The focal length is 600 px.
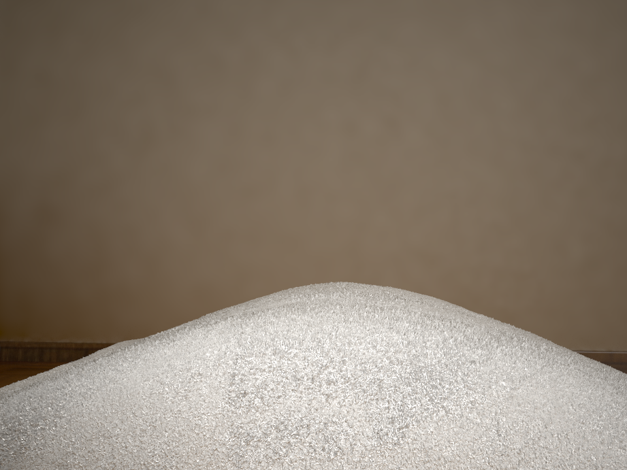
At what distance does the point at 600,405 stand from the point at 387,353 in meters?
0.13

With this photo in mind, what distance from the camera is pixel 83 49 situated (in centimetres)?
323

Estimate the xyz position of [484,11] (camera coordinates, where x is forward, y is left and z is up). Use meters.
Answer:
(3.09, -0.90, 1.18)

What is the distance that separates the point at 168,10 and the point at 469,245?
2.05m

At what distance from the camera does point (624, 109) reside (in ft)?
9.93

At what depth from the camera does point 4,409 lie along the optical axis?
0.41 m

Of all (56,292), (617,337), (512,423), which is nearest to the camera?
(512,423)

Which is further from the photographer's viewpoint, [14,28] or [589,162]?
[14,28]

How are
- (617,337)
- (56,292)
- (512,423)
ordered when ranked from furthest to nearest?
1. (56,292)
2. (617,337)
3. (512,423)

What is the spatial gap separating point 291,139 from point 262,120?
0.18 metres

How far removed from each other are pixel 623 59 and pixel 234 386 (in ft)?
10.7

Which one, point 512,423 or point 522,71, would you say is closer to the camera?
point 512,423

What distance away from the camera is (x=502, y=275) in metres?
3.04

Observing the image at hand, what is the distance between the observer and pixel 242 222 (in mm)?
3138

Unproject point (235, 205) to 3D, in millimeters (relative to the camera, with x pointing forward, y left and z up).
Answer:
(3144, 407, 158)

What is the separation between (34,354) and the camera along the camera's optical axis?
3182mm

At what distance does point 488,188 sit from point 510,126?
1.12 feet

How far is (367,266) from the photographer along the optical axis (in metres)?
3.09

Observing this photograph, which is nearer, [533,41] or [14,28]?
[533,41]

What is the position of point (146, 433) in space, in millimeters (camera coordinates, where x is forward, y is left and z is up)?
(372, 100, -118)

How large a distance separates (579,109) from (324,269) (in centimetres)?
153

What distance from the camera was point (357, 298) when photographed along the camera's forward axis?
0.56 m

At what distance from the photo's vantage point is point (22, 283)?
3206 millimetres
